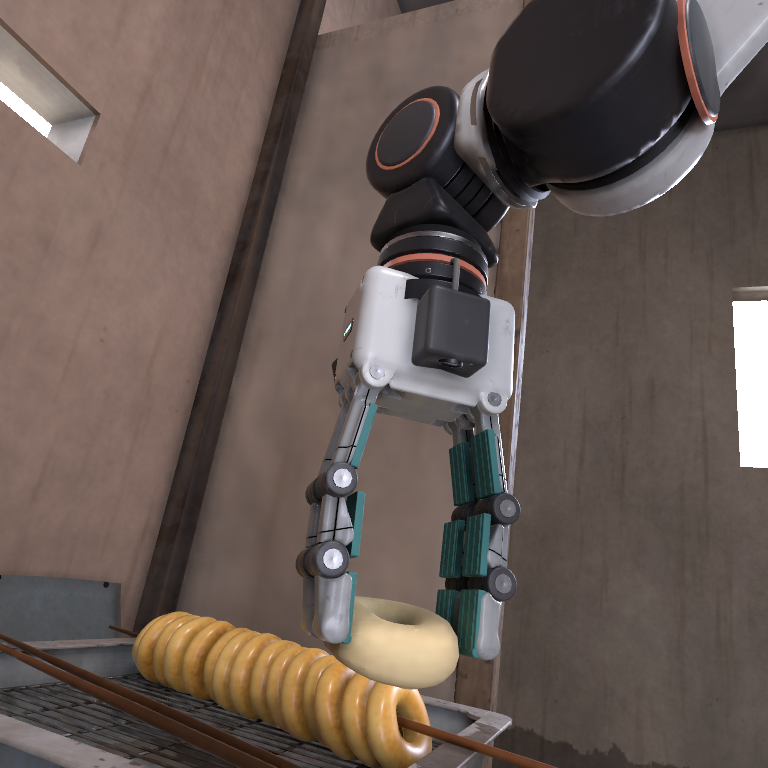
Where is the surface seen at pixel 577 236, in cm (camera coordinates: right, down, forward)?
(72.9, -55.6, 218.3)

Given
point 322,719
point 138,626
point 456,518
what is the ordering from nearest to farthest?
point 456,518, point 322,719, point 138,626

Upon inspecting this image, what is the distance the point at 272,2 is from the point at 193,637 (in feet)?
3.981

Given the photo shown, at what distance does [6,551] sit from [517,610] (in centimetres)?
149.1

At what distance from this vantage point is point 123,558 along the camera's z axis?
2.847 ft

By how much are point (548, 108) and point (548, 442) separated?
70.53 inches

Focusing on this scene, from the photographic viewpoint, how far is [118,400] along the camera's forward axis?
0.856 metres

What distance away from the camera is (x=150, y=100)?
0.905 m

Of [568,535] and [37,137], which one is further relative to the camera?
[568,535]

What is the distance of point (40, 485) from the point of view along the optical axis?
74.4 centimetres

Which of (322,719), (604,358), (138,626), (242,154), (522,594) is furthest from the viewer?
(604,358)

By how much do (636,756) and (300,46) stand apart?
1.962m

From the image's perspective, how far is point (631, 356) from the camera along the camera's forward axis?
195.1cm

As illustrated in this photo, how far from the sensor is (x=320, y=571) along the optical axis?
23.8 centimetres

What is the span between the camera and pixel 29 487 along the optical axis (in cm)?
73.0

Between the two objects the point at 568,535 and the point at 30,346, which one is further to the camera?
the point at 568,535

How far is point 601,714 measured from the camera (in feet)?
5.348

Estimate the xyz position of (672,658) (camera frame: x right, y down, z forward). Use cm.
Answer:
(80.4, 76.5, 161.6)

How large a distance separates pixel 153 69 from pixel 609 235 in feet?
5.618

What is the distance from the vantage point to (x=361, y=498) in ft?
0.834

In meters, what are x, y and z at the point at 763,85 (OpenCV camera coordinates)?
(1.259, -0.990, 1.922)

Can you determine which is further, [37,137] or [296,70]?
[296,70]

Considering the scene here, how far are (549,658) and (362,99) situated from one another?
1.592 meters
